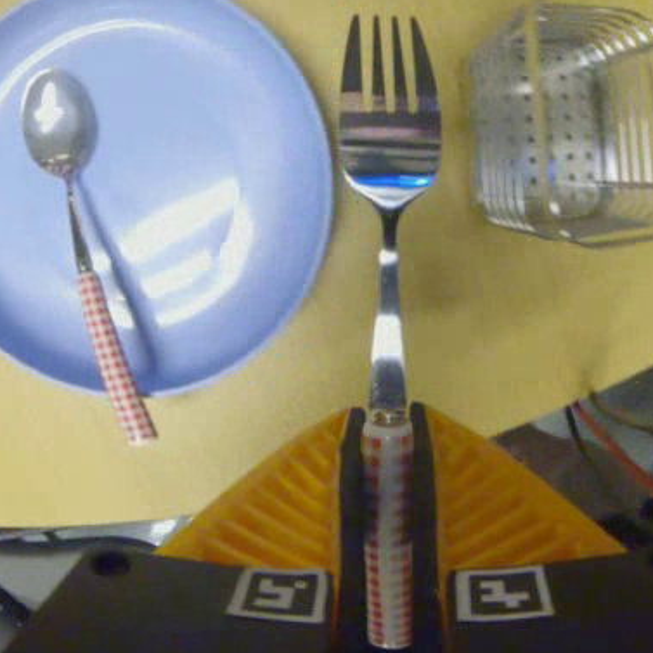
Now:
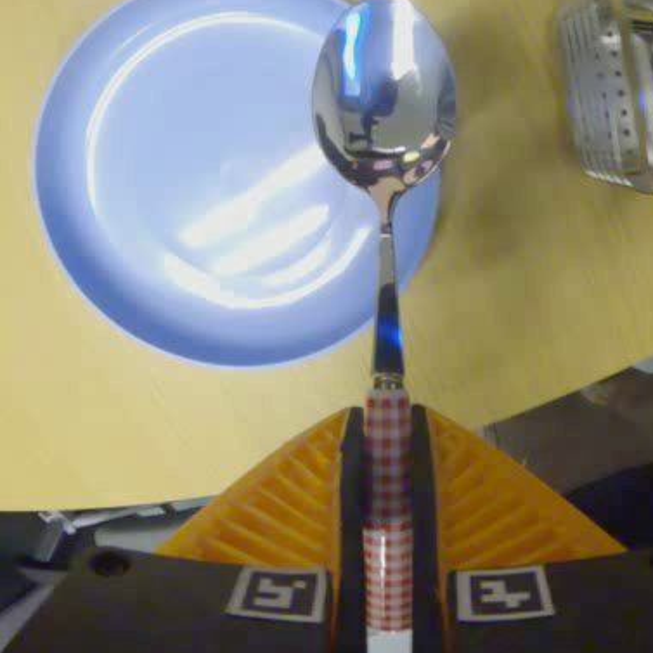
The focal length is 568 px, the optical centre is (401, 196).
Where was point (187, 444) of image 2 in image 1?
[56, 468]
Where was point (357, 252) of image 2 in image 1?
[239, 280]
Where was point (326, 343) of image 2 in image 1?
[201, 375]
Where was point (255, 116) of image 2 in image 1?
[144, 127]
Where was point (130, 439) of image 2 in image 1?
out of view
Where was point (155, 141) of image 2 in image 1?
[42, 143]
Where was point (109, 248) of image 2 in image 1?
out of view
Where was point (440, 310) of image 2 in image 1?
[319, 350]
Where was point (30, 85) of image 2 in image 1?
out of view
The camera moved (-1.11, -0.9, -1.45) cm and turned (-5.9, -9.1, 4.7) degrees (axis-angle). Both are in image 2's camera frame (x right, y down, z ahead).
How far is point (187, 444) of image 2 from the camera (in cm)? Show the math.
Same point in image 1: (56, 468)
Lens distortion: too large to triangulate
Depth by eye ≈ 29.6 cm
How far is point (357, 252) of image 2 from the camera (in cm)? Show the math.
Same point in image 1: (239, 280)
Lens distortion: too large to triangulate
Depth by eye ≈ 27.3 cm
